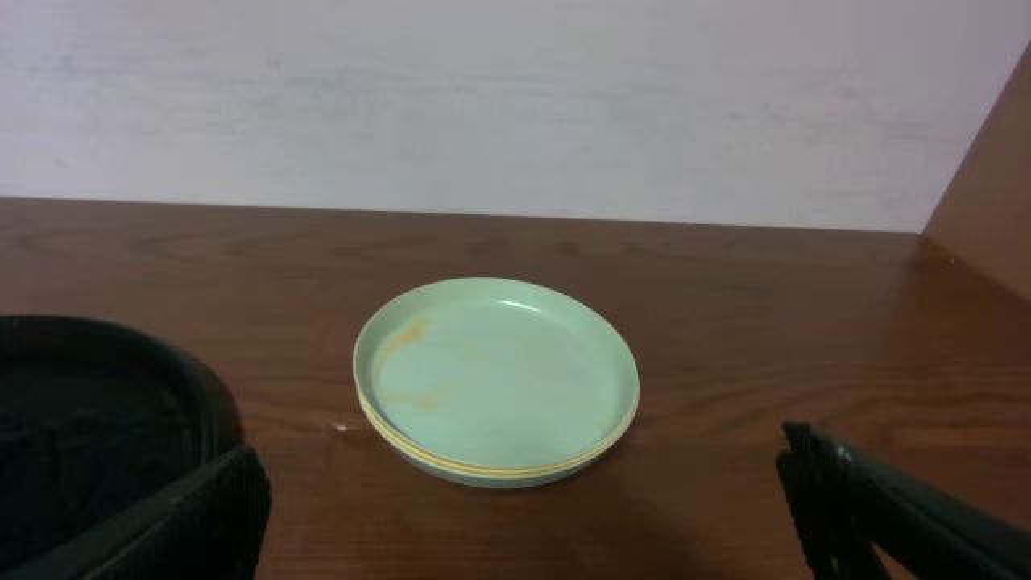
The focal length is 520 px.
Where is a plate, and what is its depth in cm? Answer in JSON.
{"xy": [495, 371], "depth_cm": 35.6}
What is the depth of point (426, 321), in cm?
38.0
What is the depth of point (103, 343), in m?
0.349
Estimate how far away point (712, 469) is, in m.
0.304
